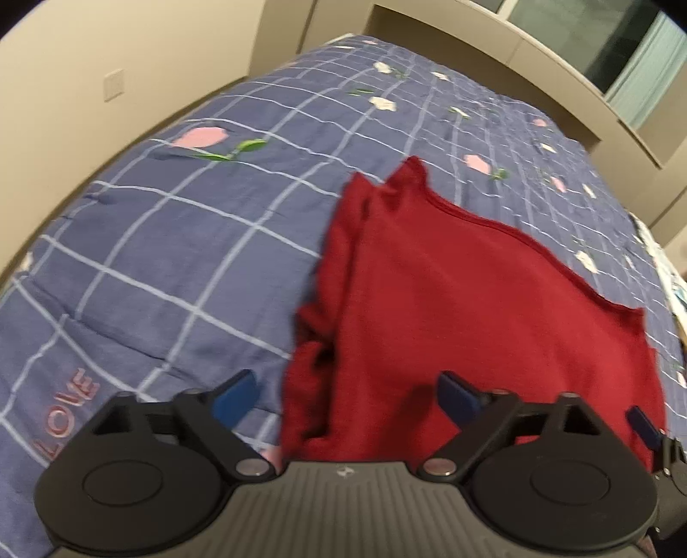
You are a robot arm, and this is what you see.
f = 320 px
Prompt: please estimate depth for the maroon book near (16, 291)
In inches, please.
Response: no maroon book in this image

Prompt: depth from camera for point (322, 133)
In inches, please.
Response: 11.8 in

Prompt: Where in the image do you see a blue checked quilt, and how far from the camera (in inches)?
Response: (172, 241), 6.8 in

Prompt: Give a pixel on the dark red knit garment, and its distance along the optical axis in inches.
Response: (472, 309), 7.6 in

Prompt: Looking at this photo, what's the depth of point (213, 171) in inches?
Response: 8.5 in

